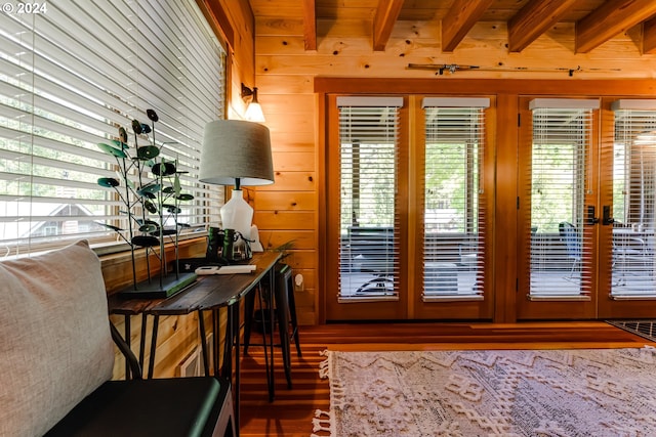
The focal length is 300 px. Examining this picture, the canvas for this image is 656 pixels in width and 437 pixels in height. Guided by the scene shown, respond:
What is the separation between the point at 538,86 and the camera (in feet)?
8.91

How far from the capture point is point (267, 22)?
266 cm

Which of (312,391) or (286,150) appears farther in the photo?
(286,150)

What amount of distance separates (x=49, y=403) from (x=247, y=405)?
1181 mm

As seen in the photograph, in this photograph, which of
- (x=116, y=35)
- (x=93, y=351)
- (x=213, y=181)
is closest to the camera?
(x=93, y=351)

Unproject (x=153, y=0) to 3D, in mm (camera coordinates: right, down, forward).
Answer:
(-741, -926, 1276)

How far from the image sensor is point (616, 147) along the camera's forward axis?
2719 mm

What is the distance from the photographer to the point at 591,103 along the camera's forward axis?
8.87ft

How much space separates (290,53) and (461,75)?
61.1 inches

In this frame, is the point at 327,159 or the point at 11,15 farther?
the point at 327,159

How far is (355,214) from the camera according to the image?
8.77 ft

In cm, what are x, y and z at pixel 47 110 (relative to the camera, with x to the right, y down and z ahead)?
(-76, -30, 82)

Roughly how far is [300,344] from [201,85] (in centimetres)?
191

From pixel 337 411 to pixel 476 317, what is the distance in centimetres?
178

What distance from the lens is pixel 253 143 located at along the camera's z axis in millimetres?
1460

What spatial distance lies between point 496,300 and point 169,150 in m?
2.82

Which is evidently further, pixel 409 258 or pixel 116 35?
pixel 409 258

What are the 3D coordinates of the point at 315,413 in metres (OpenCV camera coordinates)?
(-0.06, 0.98, 1.51)

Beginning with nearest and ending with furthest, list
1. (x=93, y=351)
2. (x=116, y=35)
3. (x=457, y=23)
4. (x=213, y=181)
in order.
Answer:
(x=93, y=351)
(x=116, y=35)
(x=213, y=181)
(x=457, y=23)

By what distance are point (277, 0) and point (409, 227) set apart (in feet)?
7.27

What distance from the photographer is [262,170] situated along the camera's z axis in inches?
59.0

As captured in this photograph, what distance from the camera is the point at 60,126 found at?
865 millimetres

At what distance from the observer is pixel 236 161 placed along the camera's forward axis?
1.41 metres
